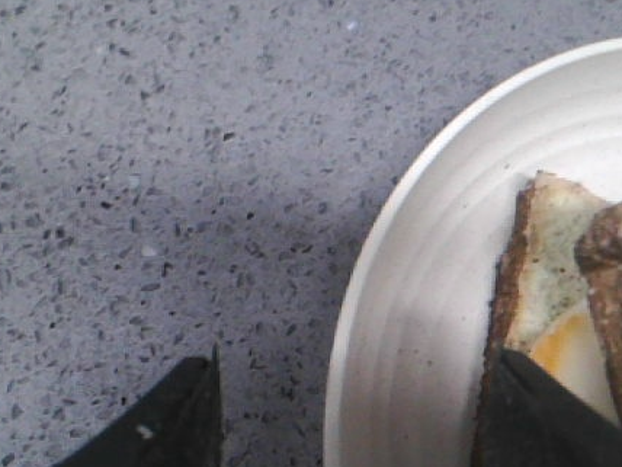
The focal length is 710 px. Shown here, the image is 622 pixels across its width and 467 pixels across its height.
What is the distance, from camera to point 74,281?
16.9cm

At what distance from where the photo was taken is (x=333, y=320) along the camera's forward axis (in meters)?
0.175

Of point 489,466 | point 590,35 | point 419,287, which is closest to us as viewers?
point 489,466

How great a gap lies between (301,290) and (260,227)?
19 mm

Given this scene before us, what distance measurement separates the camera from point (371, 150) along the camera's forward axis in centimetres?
18.6

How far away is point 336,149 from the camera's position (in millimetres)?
185

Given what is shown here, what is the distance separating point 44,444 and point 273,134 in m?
0.089

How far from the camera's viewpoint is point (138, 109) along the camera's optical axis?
0.593 feet

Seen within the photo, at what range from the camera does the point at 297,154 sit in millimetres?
183

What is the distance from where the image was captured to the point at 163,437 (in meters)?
0.090

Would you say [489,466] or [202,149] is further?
[202,149]

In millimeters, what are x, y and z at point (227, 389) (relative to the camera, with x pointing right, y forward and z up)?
(-19, 168, -36)

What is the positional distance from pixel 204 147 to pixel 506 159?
0.077 m

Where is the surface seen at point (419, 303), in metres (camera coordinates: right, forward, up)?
(0.026, 0.172, -0.017)

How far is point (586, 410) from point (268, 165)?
0.109m

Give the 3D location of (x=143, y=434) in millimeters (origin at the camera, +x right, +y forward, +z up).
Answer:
(-21, 90, -25)

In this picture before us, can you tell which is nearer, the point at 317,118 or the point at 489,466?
the point at 489,466

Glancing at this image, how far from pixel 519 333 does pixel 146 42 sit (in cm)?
11.7

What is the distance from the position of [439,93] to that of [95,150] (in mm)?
91

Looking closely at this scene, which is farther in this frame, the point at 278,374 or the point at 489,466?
the point at 278,374

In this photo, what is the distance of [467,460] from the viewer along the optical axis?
16.8 centimetres

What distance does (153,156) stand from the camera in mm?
179

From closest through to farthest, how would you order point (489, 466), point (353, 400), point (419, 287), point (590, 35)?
point (489, 466), point (353, 400), point (419, 287), point (590, 35)
